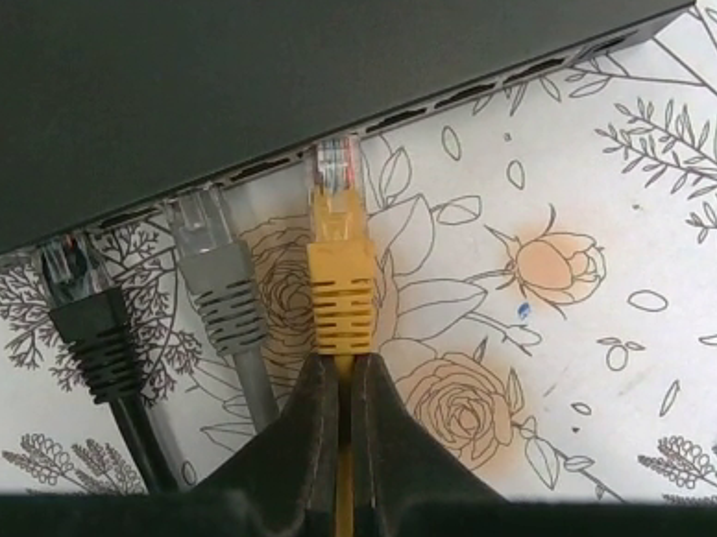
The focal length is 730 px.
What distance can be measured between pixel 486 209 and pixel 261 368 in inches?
2.33

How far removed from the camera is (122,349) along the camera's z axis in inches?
5.98

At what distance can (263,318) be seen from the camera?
0.154 m

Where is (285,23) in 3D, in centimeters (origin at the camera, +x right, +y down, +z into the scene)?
(-1.3, -4.4, 13.1)

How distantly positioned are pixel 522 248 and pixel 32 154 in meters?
0.100

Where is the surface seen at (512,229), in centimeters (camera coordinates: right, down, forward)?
(3.3, -0.8, 15.7)

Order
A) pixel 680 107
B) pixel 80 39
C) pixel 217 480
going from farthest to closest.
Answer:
1. pixel 680 107
2. pixel 80 39
3. pixel 217 480

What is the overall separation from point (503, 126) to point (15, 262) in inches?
4.24

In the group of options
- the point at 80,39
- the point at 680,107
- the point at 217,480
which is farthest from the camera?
the point at 680,107

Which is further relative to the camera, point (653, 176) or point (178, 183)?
point (653, 176)

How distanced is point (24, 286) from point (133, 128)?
0.053 m

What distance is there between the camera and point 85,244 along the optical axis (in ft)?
0.492

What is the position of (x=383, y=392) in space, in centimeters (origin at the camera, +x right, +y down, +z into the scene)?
(0.4, 2.0, 11.9)

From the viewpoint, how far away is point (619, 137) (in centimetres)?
15.6

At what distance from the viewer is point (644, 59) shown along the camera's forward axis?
15.5 cm

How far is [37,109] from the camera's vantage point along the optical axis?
5.22 inches

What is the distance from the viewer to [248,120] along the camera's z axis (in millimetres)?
132

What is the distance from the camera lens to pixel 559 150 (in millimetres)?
156

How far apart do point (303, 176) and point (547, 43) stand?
0.057 m

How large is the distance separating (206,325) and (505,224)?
2.63 inches

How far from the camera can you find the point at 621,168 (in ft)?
0.512

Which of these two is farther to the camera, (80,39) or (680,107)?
(680,107)

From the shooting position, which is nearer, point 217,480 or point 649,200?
point 217,480
